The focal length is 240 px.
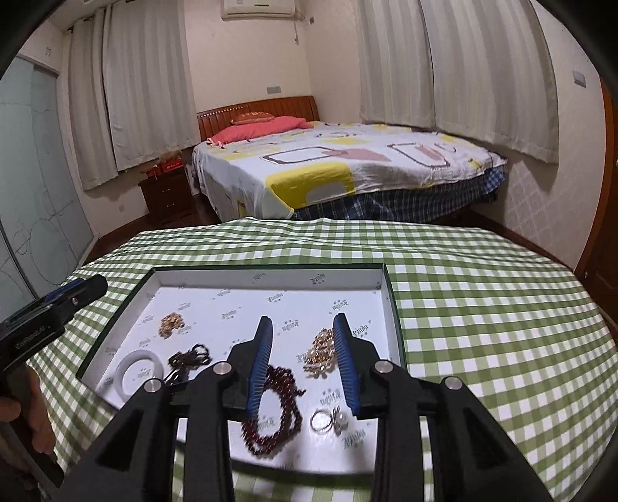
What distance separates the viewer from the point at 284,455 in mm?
136

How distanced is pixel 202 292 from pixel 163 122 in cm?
233.3

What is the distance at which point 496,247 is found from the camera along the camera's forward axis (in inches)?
13.01

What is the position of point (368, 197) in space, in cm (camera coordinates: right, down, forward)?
(17.7, -17.6, 58.5)

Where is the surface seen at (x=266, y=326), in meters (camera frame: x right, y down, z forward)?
(-0.017, 0.029, 0.110)

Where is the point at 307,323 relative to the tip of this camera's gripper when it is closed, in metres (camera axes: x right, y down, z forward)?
(0.005, 0.025, 0.115)

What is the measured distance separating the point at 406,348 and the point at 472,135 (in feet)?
4.984

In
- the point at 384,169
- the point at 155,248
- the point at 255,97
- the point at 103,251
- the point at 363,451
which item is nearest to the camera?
the point at 363,451

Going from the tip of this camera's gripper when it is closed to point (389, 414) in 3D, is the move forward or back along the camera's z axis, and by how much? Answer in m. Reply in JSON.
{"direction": "back", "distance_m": 0.075}

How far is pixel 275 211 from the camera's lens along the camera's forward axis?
19.98 inches

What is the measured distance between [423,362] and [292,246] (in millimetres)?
237

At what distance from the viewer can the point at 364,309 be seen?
0.250m

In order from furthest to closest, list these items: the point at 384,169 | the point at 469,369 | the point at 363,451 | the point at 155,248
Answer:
the point at 384,169 > the point at 155,248 > the point at 469,369 > the point at 363,451

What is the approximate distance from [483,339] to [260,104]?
273.5 cm

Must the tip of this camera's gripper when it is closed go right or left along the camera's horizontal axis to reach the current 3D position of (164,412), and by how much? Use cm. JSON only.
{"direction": "left", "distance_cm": 4.5}

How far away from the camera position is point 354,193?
0.563 meters

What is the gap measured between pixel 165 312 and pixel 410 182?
0.716 m

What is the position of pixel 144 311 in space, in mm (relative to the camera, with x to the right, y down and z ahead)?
(-227, 67, 285)

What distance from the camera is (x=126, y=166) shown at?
1671 millimetres

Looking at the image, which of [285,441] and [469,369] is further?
[469,369]

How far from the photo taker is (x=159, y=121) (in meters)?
1.683

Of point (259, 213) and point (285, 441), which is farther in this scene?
point (259, 213)

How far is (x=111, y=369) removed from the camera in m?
0.201

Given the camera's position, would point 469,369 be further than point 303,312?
No

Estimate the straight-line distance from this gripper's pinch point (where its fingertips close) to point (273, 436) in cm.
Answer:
9.9

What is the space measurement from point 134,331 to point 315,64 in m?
3.009

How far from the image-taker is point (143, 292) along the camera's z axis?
0.951ft
